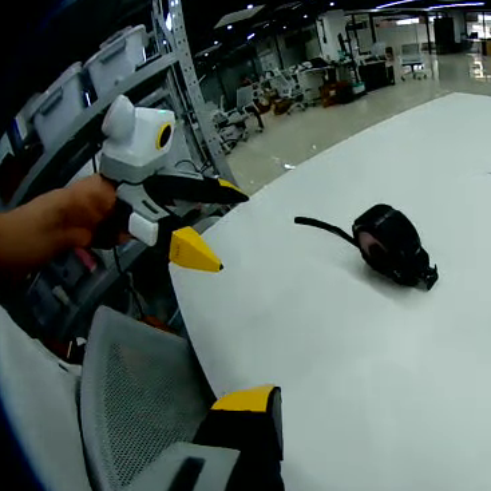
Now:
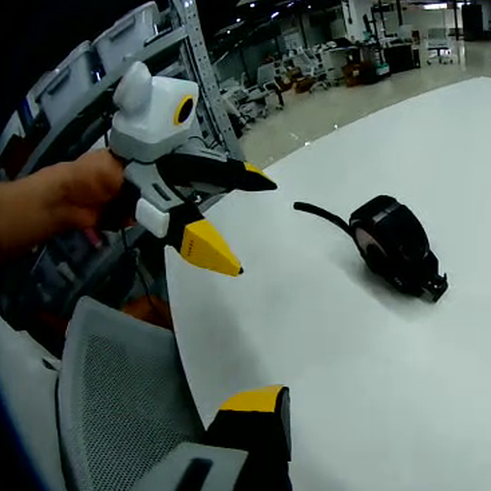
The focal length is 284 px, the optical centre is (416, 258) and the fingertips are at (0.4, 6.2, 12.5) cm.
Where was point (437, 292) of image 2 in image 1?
[430, 281]
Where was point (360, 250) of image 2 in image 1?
[362, 251]
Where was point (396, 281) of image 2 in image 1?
[395, 274]
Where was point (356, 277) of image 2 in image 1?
[358, 275]
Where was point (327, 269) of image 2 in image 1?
[330, 271]
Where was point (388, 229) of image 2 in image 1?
[386, 231]
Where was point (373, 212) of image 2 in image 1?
[374, 217]
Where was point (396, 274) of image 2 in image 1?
[395, 268]
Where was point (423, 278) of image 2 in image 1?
[417, 270]
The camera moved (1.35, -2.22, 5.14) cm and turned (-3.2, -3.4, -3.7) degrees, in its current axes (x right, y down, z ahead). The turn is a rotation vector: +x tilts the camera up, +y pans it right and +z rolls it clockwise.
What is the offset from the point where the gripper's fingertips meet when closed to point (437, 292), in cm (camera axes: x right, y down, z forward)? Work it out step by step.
Same point in image 1: (430, 281)
Lens distortion: small
Without the rotation = (430, 281) rotated by (3.2, 3.4, 3.7) degrees = (446, 267)
Parallax in y = 267 - 292 = -25 px
Pixels from centre = 267 - 258 = 9 px
Depth = (focal length · move down - pixels from centre · move ahead) / parallax = (284 · (-2.22) - 9 · 5.14) / (-25) = (-630.48 - 46.26) / (-25) = -676.74 / (-25) = 27.1 cm
Right of the camera = (x - centre x) · depth / focal length = (437 - 416) · 27.1 / 284 = 2.0 cm
Down from the camera = (y - centre y) · depth / focal length = (292 - 258) · 27.1 / 284 = 3.2 cm
Offset = (right, down, depth) - fingertips = (2.0, 3.2, 27.1) - (0.4, 6.2, 12.5) = (1.6, -3.0, 14.6) cm
Is that point where the fingertips would close? no
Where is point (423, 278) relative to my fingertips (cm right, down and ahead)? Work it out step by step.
Same point in image 1: (417, 270)
Lens distortion: small
Without the rotation = (417, 270) rotated by (3.2, 3.4, 3.7) degrees = (434, 255)
Parallax in y = 255 - 278 = -23 px
Pixels from centre = 255 - 258 = -3 px
Depth = (focal length · move down - pixels from centre · move ahead) / parallax = (284 · (-2.22) - (-3) · 5.14) / (-23) = (-630.48 - (-15.42)) / (-23) = -615.06 / (-23) = 26.7 cm
Right of the camera = (x - centre x) · depth / focal length = (423 - 416) · 26.7 / 284 = 0.7 cm
Down from the camera = (y - centre y) · depth / focal length = (278 - 258) · 26.7 / 284 = 1.9 cm
Offset = (right, down, depth) - fingertips = (0.7, 1.9, 26.7) - (0.4, 6.2, 12.5) = (0.3, -4.3, 14.2) cm
Is that point where the fingertips would close? no
